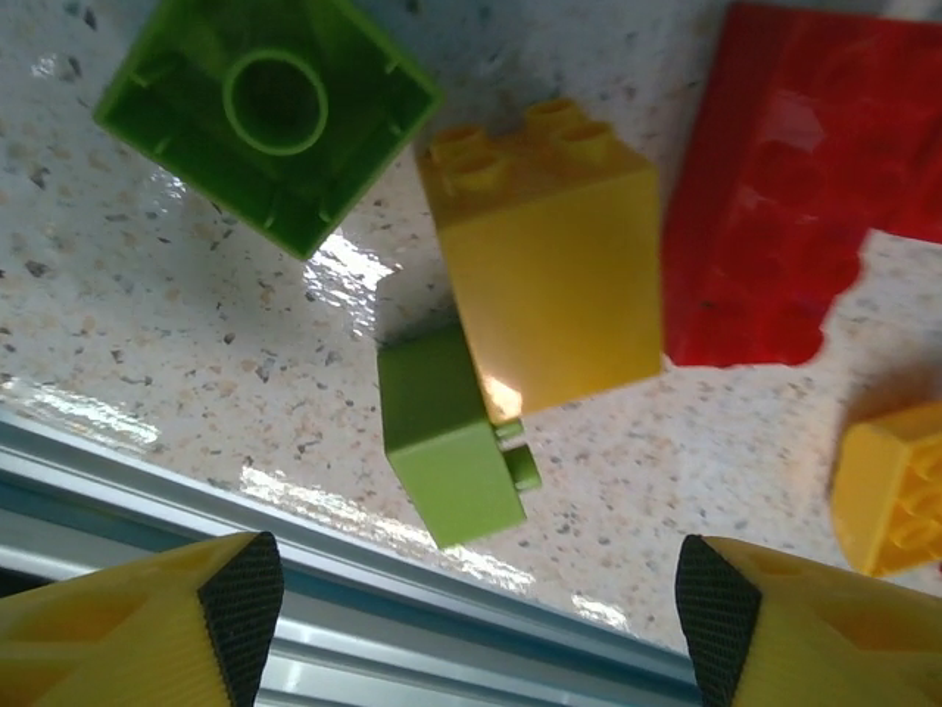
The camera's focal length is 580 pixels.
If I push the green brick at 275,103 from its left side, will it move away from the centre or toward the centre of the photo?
toward the centre
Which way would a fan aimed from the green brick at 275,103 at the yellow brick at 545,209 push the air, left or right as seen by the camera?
right
